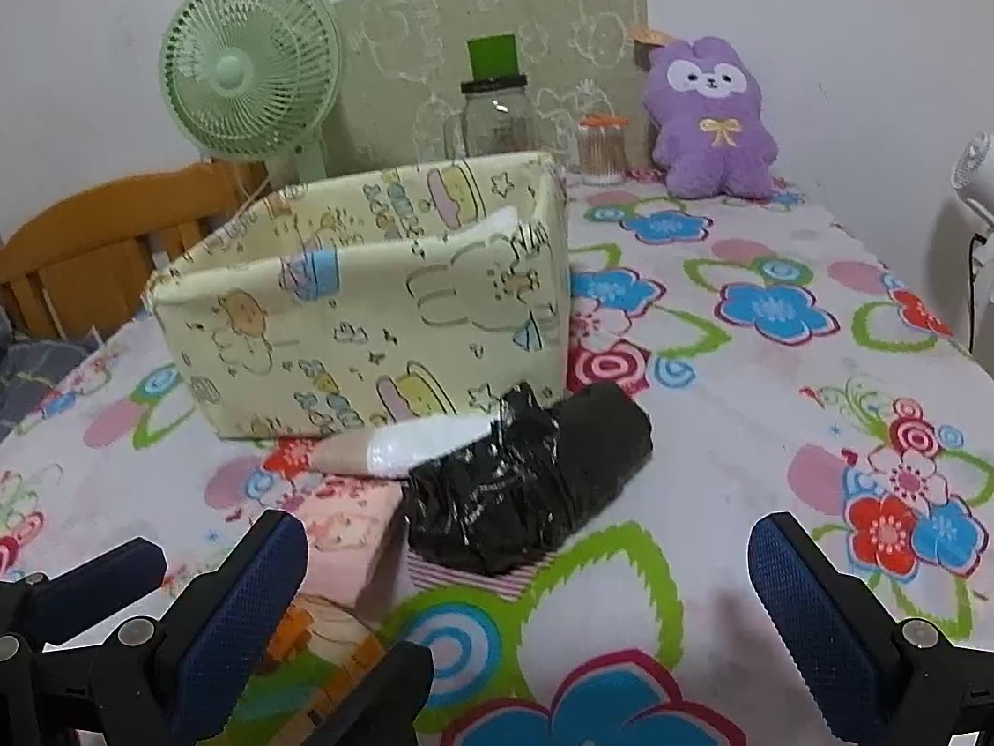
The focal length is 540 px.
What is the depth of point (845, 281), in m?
0.350
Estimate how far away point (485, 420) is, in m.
0.227
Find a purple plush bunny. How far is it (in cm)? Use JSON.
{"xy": [714, 146], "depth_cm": 51.2}
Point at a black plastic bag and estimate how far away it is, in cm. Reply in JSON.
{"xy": [503, 500], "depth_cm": 17.8}
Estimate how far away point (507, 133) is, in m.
0.540
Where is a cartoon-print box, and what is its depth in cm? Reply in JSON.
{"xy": [400, 294], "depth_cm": 21.2}
